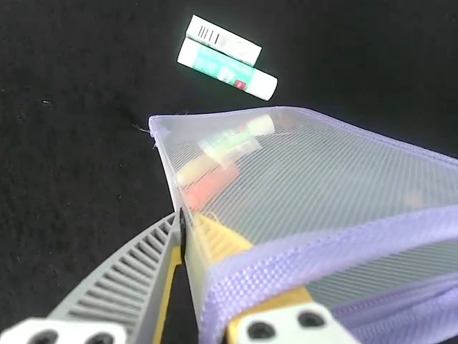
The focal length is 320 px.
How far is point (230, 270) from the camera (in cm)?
8.6
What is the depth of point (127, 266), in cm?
9.9
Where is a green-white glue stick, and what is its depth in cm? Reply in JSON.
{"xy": [227, 69], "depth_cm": 28.7}
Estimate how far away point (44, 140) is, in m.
0.259
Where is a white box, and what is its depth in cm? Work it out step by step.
Position in the image: (223, 37)
Edges: (189, 25), (258, 56)
Size in pixels = sqrt((258 - 189)**2 + (56 - 25)**2) = 76 px
True size ~ 6.5 cm
Depth = focal length * true size / size in pixels = 320 * 6.5 / 76 = 27.4 cm
